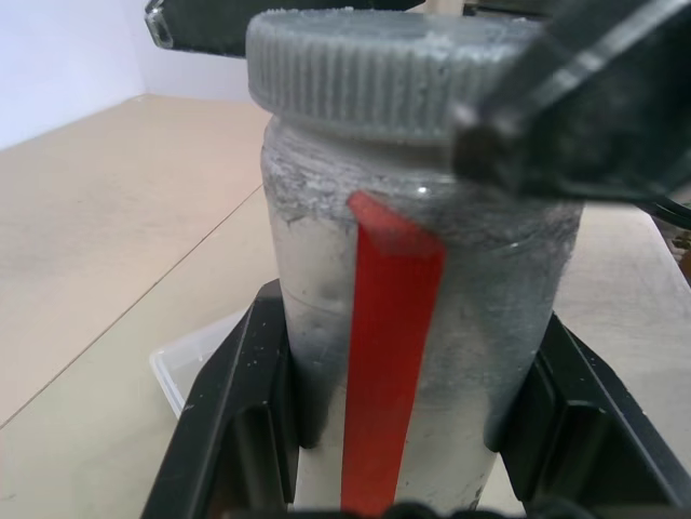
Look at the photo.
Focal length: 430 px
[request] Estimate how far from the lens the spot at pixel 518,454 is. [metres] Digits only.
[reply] 0.071
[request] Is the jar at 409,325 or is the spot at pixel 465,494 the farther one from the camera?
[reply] spot at pixel 465,494
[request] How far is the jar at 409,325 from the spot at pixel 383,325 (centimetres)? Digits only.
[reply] 0.3
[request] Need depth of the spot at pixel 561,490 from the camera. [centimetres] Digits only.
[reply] 6.5
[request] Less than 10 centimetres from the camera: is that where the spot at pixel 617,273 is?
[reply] no
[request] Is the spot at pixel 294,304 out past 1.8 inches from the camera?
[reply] yes
